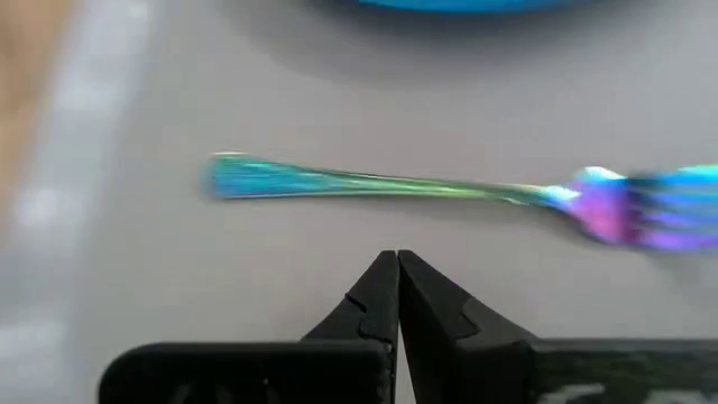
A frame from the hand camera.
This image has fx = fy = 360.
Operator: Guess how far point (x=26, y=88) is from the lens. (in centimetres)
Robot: about 20 cm
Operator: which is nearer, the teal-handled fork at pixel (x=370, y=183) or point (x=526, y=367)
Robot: point (x=526, y=367)
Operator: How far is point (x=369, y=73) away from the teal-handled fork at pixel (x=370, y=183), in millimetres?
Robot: about 49 mm
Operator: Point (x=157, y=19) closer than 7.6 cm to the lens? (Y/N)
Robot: N
